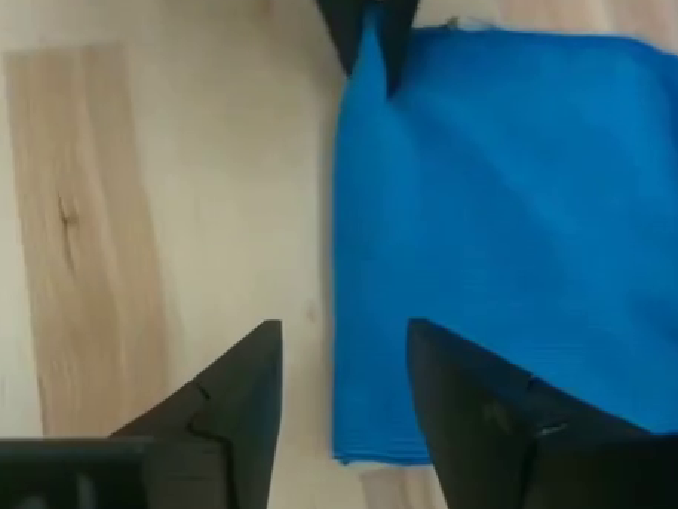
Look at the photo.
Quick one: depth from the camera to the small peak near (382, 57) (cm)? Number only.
16.3

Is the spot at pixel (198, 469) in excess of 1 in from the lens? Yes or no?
yes

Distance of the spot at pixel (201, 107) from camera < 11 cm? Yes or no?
no

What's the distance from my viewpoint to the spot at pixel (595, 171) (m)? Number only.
0.179

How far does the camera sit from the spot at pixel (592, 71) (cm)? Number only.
18.4

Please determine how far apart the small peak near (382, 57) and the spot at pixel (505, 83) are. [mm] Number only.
48

